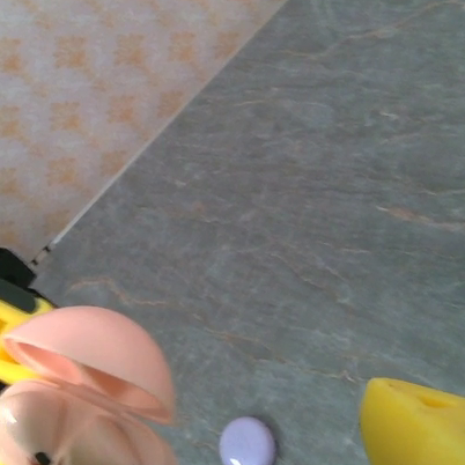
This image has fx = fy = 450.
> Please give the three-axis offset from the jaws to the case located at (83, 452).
20 millimetres left, 14 millimetres down and 2 millimetres back, gripper frame.
